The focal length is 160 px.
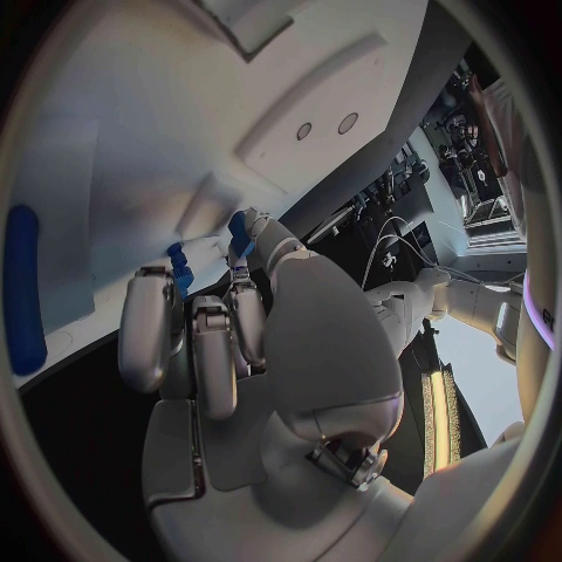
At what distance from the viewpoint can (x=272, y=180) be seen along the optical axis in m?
0.124

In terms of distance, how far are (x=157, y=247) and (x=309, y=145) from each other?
0.455 ft

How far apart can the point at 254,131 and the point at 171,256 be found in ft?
0.347

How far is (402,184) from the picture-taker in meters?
0.974

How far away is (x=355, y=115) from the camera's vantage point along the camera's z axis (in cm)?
9.2

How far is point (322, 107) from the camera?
0.073 m

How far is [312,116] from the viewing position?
78mm

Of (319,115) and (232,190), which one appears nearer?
(319,115)

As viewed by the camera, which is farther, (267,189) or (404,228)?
(404,228)

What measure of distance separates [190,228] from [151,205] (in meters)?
0.037

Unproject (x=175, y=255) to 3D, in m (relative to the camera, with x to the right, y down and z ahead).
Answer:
(-0.088, -0.017, 0.120)

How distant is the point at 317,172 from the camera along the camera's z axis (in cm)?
16.8

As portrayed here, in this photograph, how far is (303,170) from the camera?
5.61 inches

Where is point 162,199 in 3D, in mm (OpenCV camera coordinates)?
(-67, -38, 73)

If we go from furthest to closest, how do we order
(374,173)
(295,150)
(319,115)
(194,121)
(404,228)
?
(404,228)
(374,173)
(295,150)
(319,115)
(194,121)

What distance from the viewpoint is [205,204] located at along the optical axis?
0.317ft

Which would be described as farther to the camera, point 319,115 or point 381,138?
point 381,138

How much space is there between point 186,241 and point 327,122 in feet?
0.463

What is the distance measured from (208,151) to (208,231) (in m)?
0.065

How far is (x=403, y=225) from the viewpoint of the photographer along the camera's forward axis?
1065 mm

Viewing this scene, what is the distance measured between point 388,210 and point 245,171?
2.482 ft

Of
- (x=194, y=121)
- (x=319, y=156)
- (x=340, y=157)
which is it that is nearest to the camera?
(x=194, y=121)

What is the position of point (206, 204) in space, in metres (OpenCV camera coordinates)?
(-0.048, -0.042, 0.097)
